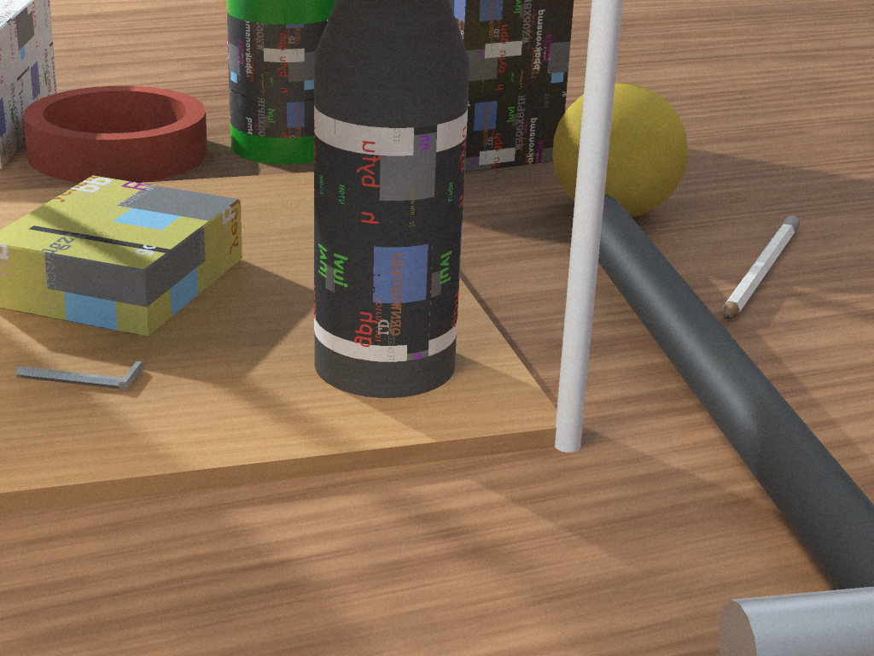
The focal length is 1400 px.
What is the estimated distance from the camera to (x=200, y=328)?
560 millimetres

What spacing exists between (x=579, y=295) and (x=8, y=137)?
1.307ft

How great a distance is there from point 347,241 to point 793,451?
16.7 cm

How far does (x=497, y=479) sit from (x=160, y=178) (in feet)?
1.074

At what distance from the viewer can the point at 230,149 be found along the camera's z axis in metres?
0.778

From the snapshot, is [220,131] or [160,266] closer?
[160,266]

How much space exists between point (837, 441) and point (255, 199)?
1.025 feet

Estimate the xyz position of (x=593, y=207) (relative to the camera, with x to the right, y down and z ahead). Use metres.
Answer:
(0.051, -0.039, 0.458)

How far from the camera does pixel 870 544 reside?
411 millimetres

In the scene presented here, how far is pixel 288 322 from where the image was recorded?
0.567m

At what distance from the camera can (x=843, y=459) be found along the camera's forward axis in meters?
0.502

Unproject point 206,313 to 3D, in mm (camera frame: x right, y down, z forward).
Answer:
(-94, -6, 572)

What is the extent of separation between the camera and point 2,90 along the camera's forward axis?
73.2 centimetres

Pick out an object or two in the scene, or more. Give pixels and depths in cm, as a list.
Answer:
- pencil (760,267): 63.7 cm

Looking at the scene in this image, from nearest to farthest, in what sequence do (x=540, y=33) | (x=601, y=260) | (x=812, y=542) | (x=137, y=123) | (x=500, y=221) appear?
(x=812, y=542), (x=601, y=260), (x=500, y=221), (x=540, y=33), (x=137, y=123)

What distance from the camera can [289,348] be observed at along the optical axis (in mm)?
547

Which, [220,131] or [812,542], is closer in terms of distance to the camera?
[812,542]

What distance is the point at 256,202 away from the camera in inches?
26.99
